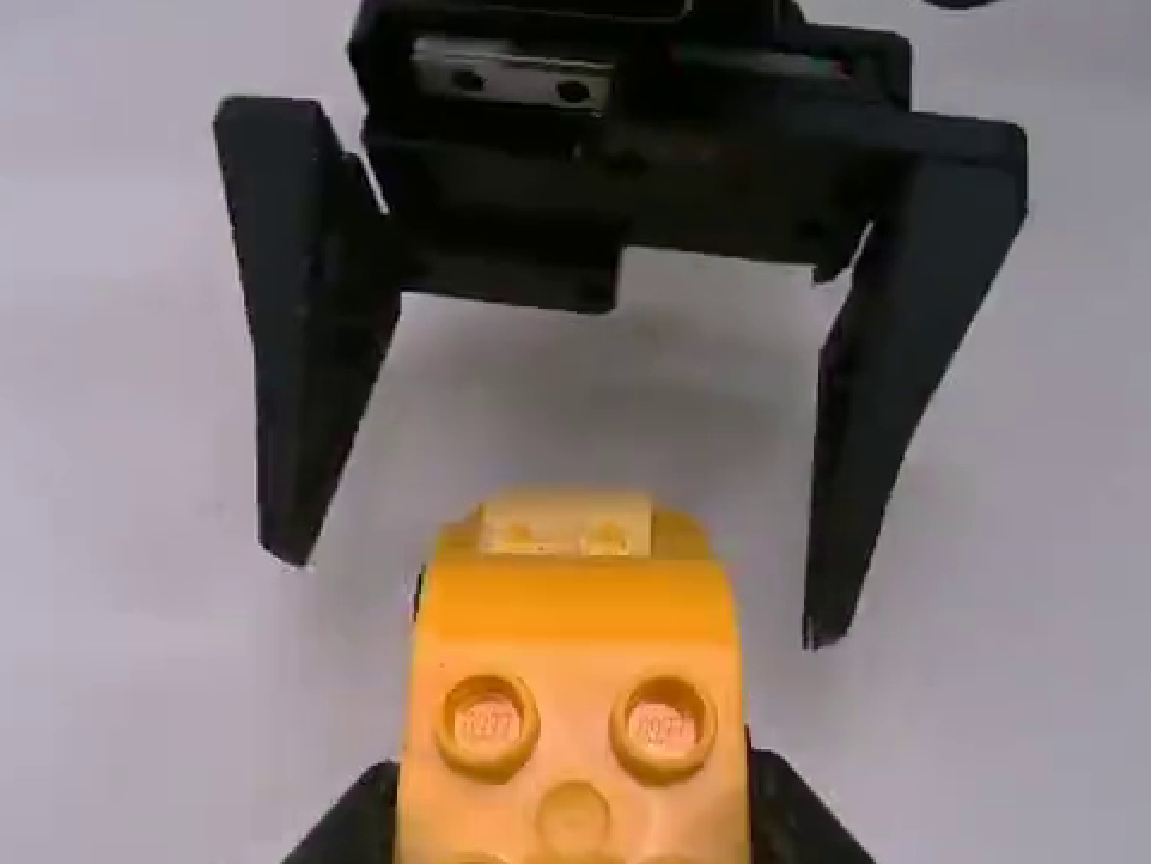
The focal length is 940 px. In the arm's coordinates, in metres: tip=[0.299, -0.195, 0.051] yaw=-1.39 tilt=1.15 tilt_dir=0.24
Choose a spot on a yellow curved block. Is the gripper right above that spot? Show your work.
Yellow curved block: at (575, 774)
Spot straight below the gripper: (575, 807)
Offset right in the picture ≈ 0.001 m
Offset up in the picture ≈ 0.000 m
Picture right, in the arm's axes = (cos(yaw), sin(yaw)) = (cos(-1.39), sin(-1.39)) = (0.180, -0.984)
Picture up, in the arm's axes = (-sin(yaw), cos(yaw)) = (0.984, 0.180)
Move = offset right × picture right + offset up × picture up = 0.001 × (0.180, -0.984) + 0.000 × (0.984, 0.180) = (0.000, -0.001) m
New position = tip + move = (0.299, -0.195) + (0.000, -0.001) = (0.299, -0.196) m
Distance to move = √(0.000² + (-0.001)²) = 0.001 m
Lined up (within 0.02 m)? 0.001 < 0.02, so yes
